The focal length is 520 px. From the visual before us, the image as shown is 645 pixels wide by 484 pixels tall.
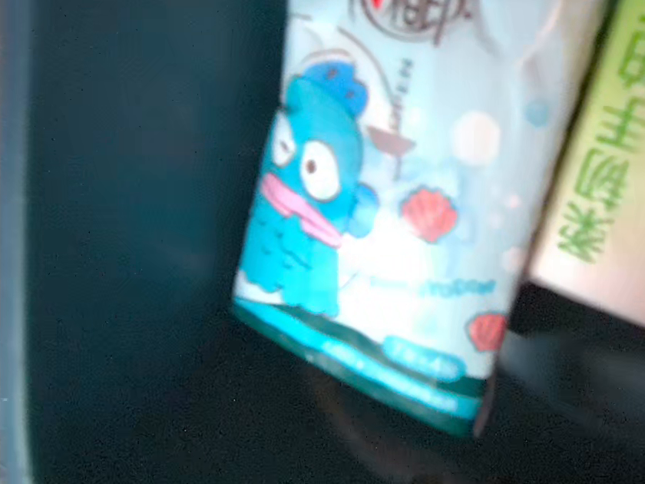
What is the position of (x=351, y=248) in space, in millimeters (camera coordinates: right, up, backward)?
(6, -1, -87)

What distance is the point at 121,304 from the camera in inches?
3.76

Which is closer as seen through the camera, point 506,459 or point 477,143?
point 477,143

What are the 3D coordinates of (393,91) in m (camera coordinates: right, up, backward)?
(0.011, 0.021, -0.077)

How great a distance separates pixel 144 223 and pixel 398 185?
42 mm

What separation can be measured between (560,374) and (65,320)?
0.092 metres

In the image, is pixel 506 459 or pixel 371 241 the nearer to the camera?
pixel 371 241

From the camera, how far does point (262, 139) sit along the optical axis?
0.339 feet

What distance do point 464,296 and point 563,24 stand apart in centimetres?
4.1

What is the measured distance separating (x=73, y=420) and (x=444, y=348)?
0.059 m

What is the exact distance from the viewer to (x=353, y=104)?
0.266ft

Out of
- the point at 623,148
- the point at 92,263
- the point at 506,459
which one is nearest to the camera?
the point at 623,148

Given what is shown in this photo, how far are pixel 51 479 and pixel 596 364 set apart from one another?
0.325ft

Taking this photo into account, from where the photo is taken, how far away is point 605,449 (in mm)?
105

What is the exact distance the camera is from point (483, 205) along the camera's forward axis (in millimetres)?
74

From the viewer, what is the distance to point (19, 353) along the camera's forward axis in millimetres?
85

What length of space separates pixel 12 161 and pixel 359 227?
4.6 centimetres

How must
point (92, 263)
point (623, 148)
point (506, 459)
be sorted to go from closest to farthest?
point (623, 148) < point (92, 263) < point (506, 459)

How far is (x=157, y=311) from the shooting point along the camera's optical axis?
0.101 metres

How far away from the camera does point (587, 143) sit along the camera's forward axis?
0.228 ft

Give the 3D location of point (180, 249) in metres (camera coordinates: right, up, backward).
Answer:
(-0.023, -0.001, -0.100)

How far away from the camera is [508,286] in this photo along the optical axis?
0.256ft
